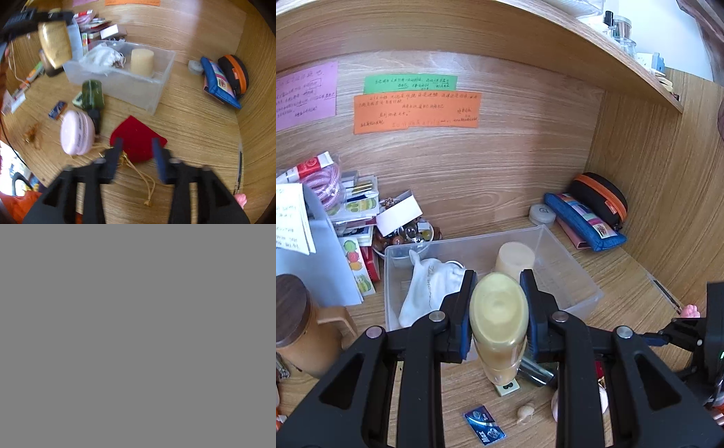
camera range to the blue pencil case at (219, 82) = 20.0 centimetres
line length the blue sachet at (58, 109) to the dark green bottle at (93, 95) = 10.0 centimetres
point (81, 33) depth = 25.2 centimetres
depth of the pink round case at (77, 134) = 10.8 centimetres
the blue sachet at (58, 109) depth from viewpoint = 18.3 centimetres
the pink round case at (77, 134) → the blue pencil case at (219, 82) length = 31.0 centimetres
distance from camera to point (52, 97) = 21.3 centimetres
